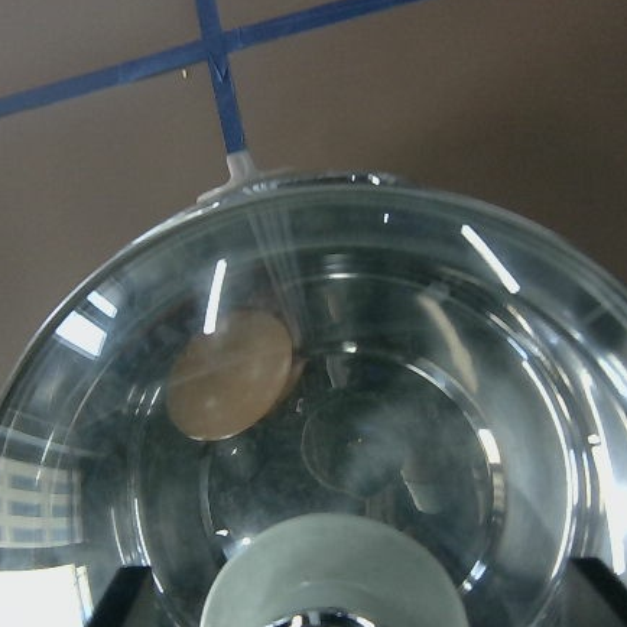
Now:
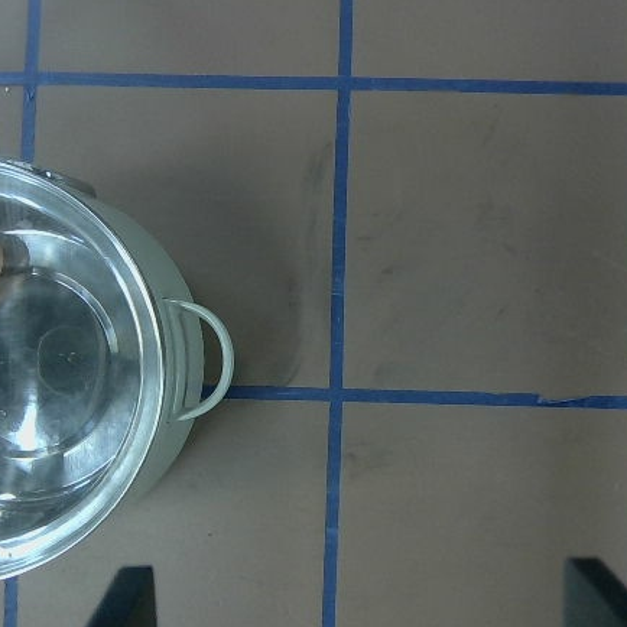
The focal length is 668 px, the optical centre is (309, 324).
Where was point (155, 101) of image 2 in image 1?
[417, 26]
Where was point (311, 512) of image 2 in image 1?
out of view
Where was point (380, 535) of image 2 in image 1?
out of view
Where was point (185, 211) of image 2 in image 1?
[508, 186]
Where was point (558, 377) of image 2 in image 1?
out of view
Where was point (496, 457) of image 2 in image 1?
out of view
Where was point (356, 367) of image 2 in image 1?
out of view
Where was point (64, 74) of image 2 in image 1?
[263, 25]
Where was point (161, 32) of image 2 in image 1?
out of view
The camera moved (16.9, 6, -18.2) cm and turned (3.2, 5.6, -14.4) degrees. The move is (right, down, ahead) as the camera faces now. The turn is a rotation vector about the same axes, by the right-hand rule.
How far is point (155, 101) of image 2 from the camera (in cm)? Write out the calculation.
Match in image 1: (417, 26)
Lens distortion: small
Corrected for the turn = (417, 26) rotated by (-3.2, -5.6, 14.4) degrees = (413, 100)
Parallax in x = 413 - 155 = 258 px
Pixels from centre = 413 - 309 = 104 px
Depth = (focal length * move right - pixels from centre * move ahead) / parallax = (668 * 16.9 - 104 * (-18.2)) / 258 = (11289.2 - (-1892.8)) / 258 = 13182 / 258 = 51.1 cm
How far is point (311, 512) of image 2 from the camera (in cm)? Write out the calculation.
Match in image 1: out of view, so can't triangulate
Depth ~ 50.8 cm
